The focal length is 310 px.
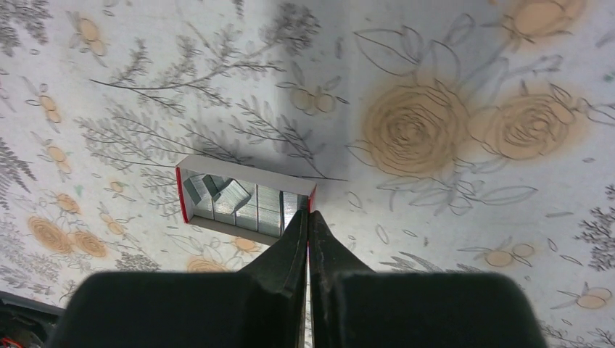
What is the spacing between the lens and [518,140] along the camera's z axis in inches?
4.68

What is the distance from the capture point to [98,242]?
238 mm

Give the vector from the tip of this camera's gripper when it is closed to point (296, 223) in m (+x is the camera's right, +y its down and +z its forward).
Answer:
(-0.005, -0.001, -0.029)

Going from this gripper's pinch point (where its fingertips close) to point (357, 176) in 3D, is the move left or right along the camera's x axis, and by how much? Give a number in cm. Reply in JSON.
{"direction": "right", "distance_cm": 2.3}

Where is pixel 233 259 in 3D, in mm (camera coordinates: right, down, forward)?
(-50, 53, 204)

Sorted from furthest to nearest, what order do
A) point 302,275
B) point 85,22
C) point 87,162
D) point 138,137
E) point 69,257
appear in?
point 69,257 > point 87,162 > point 138,137 > point 85,22 > point 302,275

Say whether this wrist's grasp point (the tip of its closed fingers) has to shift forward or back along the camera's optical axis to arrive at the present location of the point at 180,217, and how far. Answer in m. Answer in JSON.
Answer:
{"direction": "forward", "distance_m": 0.047}

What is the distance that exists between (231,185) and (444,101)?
101mm

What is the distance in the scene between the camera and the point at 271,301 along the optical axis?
0.140ft

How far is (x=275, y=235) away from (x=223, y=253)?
6.0 centimetres

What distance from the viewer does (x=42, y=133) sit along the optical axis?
0.623 ft

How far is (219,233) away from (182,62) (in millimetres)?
102

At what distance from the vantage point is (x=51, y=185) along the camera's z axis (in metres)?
0.216

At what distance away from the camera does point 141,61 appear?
145 mm

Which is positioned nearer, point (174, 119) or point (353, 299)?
point (353, 299)

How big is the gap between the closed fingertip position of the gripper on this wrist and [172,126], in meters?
0.084

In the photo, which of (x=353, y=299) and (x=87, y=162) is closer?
(x=353, y=299)

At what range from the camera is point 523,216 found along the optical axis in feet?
0.442

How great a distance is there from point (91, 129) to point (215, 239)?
0.314 ft

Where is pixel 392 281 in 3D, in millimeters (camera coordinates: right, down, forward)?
(9, 11, 33)

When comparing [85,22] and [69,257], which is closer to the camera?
[85,22]

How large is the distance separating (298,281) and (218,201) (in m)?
0.103

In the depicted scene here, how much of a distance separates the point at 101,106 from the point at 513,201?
0.678ft

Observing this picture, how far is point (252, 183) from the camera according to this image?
0.483 ft

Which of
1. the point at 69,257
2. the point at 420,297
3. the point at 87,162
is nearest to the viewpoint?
the point at 420,297

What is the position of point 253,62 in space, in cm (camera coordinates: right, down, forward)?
(-2.4, -4.8, 13.1)

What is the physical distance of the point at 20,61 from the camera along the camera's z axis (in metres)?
0.164
